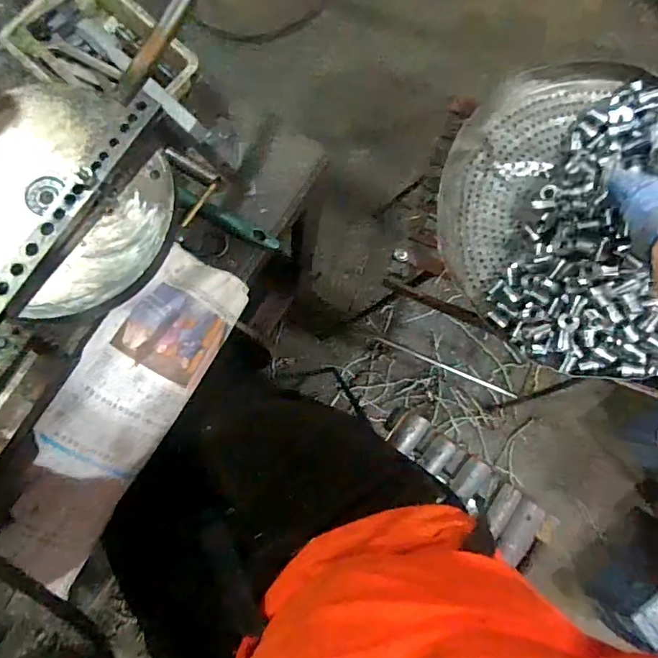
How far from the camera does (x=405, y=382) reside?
124.0 cm

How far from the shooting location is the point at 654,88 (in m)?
0.607

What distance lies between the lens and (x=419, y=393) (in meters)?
1.235

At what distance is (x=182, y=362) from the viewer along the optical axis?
487 mm

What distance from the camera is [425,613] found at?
32.1cm

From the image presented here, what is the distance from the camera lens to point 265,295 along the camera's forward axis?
118.9cm

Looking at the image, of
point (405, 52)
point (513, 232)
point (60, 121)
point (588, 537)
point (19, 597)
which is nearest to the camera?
point (19, 597)

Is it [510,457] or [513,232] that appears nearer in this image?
[513,232]

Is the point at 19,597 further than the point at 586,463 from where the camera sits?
No

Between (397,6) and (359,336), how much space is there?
3.133 feet

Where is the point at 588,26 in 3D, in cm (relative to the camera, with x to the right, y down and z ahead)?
(77.7, -90.5, 151.0)

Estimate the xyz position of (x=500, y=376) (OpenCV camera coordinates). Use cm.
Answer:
(43.6, 12.5, 125.2)

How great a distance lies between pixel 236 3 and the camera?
1.310 meters

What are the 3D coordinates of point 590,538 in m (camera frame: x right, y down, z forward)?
(0.648, 0.523, 1.212)

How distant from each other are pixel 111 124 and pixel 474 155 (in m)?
0.421

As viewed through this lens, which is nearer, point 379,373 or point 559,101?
point 559,101

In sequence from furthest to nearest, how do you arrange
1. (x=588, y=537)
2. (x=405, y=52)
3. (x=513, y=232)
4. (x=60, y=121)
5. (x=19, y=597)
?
(x=405, y=52) > (x=588, y=537) > (x=513, y=232) > (x=60, y=121) > (x=19, y=597)

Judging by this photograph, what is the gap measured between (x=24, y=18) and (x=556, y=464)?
53.40 inches

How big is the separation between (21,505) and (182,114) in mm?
400

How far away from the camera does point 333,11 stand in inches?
54.65

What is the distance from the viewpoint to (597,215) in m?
0.561

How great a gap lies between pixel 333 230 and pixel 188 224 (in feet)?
2.614

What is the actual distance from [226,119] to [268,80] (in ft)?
3.318
